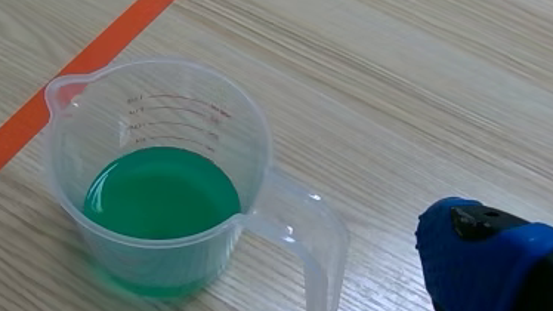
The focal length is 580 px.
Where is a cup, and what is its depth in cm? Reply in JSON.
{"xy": [129, 108], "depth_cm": 27.4}
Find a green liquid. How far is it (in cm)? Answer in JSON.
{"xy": [158, 191], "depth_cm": 29.8}
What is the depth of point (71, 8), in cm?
39.1
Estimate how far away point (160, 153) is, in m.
0.301
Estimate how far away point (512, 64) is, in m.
0.406
